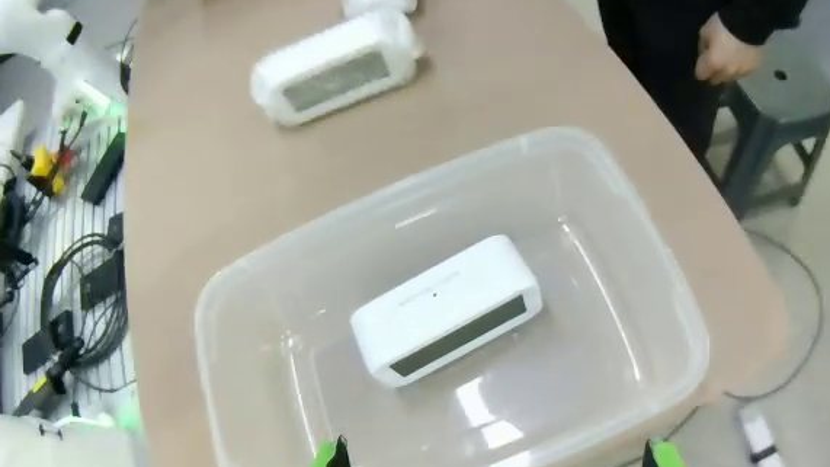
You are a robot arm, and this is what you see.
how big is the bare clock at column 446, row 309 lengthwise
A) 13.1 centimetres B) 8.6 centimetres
A) 13.1 centimetres
